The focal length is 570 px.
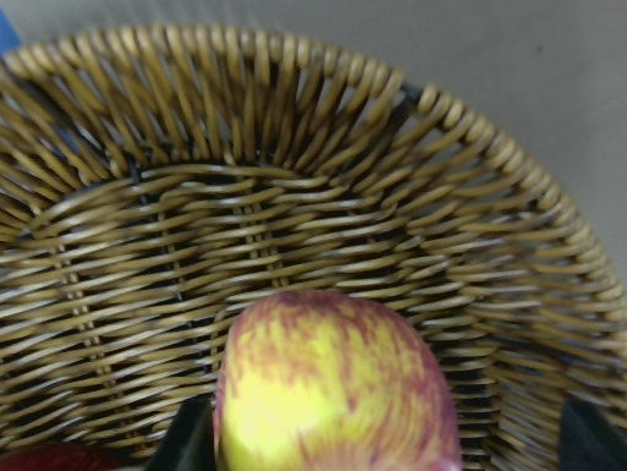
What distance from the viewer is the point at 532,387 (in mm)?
181

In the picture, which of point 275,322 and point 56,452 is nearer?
point 275,322

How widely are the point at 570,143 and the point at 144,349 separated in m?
0.151

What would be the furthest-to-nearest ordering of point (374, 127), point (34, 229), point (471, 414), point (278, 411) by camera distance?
1. point (471, 414)
2. point (34, 229)
3. point (374, 127)
4. point (278, 411)

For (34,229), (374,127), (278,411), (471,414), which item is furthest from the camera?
(471,414)

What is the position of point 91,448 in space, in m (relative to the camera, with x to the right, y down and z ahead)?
(-0.073, 0.070, 0.190)

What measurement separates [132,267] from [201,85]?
0.062 m

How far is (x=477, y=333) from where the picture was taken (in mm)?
183

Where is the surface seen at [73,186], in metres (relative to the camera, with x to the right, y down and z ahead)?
(-0.071, -0.015, 0.170)

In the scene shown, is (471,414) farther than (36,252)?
Yes

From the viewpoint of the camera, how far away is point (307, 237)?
173mm

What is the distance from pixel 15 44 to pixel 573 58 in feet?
0.543

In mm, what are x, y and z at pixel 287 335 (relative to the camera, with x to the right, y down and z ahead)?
(-6, 25, 141)

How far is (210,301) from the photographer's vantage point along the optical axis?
0.596 ft

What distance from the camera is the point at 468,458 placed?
0.661ft

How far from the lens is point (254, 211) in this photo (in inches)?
6.74

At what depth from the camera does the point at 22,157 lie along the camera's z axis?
0.159 m

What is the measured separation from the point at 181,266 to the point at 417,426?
0.285 ft

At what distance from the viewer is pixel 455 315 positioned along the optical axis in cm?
18.2

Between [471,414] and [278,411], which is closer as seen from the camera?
[278,411]

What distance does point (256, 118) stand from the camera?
0.511 feet

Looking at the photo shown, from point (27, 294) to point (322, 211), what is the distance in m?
0.095

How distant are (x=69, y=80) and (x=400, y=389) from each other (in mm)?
112
